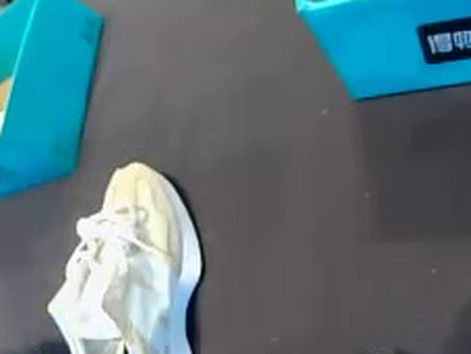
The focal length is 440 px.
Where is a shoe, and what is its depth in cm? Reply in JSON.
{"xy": [116, 309], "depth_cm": 37.0}
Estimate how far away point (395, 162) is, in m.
0.368
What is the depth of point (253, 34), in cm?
50.4
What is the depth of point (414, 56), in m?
0.322
